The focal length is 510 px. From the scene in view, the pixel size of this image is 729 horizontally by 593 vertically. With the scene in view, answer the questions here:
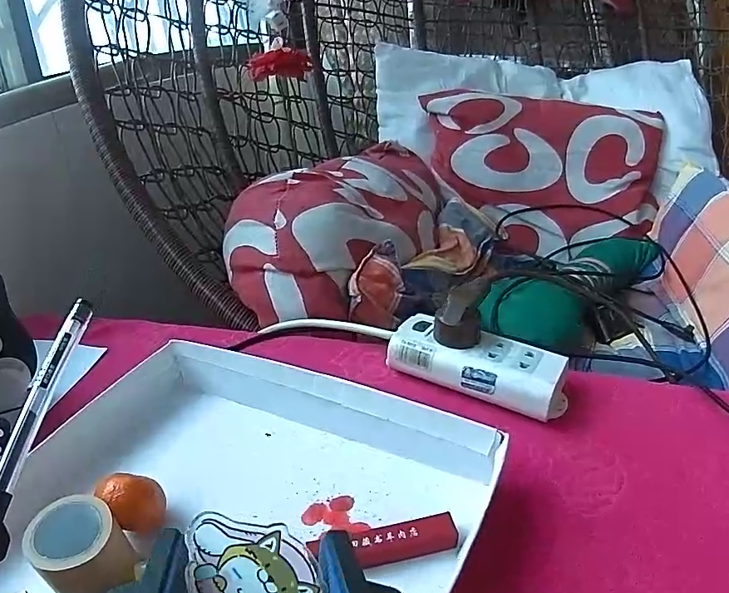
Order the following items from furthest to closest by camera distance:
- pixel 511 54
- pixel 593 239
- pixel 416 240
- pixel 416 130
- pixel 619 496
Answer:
pixel 511 54 → pixel 416 130 → pixel 593 239 → pixel 416 240 → pixel 619 496

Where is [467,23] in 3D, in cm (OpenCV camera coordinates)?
(21.6, -51.9, 86.1)

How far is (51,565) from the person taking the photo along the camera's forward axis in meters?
0.180

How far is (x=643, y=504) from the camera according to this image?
0.844 ft

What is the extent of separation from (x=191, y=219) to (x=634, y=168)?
0.624 m

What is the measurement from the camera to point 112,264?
683 millimetres

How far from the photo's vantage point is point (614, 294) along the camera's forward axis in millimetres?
553

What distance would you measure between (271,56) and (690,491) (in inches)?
23.50

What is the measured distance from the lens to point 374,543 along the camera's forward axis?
235mm

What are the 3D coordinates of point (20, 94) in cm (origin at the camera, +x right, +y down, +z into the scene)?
(-42.6, -29.9, 53.4)

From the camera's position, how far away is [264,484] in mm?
288

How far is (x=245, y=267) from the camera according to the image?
46.6 cm

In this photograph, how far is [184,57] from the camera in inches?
23.47

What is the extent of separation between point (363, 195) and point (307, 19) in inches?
16.06

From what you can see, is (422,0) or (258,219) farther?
(422,0)

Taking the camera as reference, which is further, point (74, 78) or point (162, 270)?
point (162, 270)

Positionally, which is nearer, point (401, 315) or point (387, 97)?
point (401, 315)

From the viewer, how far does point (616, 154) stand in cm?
68.9

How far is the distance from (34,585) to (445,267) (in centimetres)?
48.5

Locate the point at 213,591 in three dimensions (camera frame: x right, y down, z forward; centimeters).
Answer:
(-3.2, 6.4, 9.5)

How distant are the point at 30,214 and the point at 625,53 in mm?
986

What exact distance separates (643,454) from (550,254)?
422 millimetres

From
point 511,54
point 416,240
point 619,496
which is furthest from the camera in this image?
point 511,54
